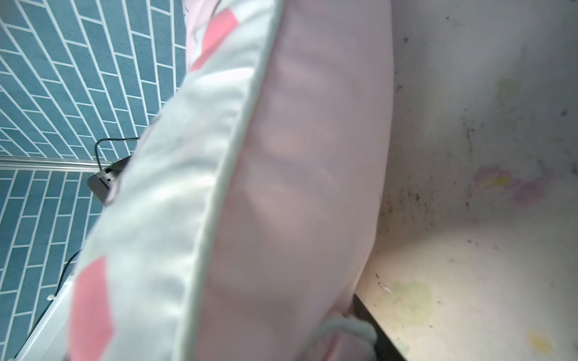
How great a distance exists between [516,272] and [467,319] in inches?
1.53

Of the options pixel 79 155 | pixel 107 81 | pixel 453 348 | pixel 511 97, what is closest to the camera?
pixel 511 97

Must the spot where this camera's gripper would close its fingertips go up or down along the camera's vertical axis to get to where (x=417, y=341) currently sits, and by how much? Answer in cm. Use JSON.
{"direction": "down", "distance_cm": 5.3}

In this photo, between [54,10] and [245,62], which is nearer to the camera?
[245,62]

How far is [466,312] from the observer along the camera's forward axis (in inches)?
4.74

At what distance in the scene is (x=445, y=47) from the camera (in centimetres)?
13.1

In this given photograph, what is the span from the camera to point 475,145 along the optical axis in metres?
0.117

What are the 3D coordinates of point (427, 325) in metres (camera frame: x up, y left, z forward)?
(-0.090, -0.094, 0.139)

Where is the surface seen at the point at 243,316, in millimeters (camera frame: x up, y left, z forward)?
(-36, 14, 60)

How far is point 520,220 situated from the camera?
10.1 cm

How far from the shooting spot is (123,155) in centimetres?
78.0

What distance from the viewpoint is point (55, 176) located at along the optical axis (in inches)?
28.50

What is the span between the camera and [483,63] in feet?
0.377

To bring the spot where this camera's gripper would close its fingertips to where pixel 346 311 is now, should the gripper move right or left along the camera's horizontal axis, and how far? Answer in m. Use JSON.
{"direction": "right", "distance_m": 0.022}

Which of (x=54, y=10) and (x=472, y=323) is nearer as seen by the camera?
(x=472, y=323)

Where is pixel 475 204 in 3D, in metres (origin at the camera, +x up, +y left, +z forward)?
(-0.010, -0.107, 0.117)

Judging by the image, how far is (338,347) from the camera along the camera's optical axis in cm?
6.7

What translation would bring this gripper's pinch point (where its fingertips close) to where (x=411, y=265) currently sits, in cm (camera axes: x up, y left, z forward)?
(-0.4, -8.9, 5.4)

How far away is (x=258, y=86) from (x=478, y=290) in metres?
0.153

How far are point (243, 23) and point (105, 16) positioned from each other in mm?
565

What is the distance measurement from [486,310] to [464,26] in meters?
0.154

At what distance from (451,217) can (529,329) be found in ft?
0.186

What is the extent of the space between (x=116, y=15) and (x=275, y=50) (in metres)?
0.571

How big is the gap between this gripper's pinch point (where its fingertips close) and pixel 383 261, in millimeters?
108

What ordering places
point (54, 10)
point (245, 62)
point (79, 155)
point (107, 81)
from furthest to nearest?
point (79, 155), point (107, 81), point (54, 10), point (245, 62)

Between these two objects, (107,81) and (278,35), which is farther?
(107,81)

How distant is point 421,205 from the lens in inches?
5.65
